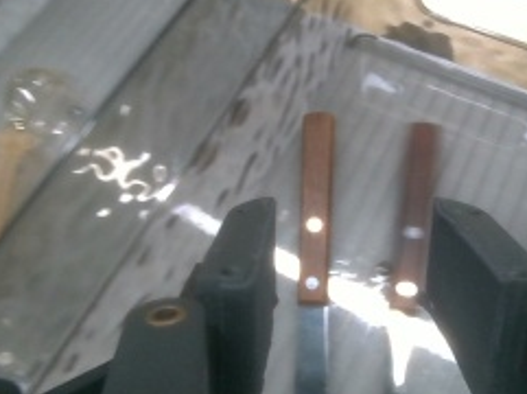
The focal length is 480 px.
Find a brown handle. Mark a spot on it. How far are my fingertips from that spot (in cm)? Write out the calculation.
Where the fingertips would meet: at (347, 231), depth ≈ 11.2 cm
Brown handle: at (318, 134), depth ≈ 24.2 cm
Forward = object depth - fingertip depth = 24.2 - 11.2 = 13.0 cm
Right of the fingertips ≈ -0.5 cm
Down from the fingertips ≈ -4.2 cm
Distance = √(forward² + right² + down²) = √(13.0² + (-0.5)² + (-4.2)²) = 13.7 cm
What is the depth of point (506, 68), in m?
0.256
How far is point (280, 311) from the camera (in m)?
0.221
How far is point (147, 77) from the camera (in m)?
0.196
